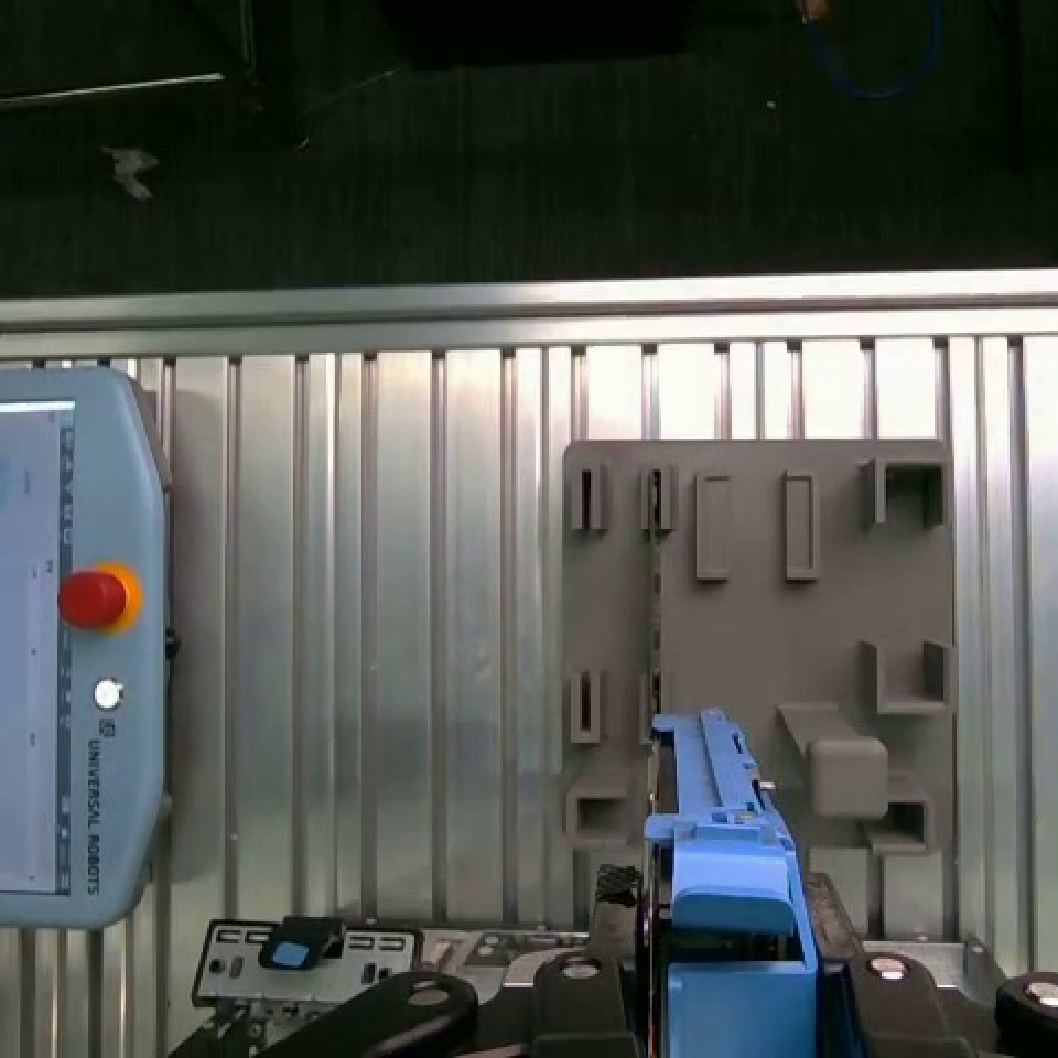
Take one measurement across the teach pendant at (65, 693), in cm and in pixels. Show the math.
Physical size ~ 29.3 cm
Edges: (65, 369), (65, 929)
Size in the image = 929 - 369 = 560 px
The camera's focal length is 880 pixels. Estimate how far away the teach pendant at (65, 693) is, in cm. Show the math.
Depth = focal length * physical size / size in the image = 880 * 29.3 / 560 = 46.0 cm
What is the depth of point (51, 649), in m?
0.456
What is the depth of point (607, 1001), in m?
0.100
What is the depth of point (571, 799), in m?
0.432
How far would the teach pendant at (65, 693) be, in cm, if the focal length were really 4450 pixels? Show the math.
Depth = focal length * physical size / size in the image = 4450 * 29.3 / 560 = 232.8 cm
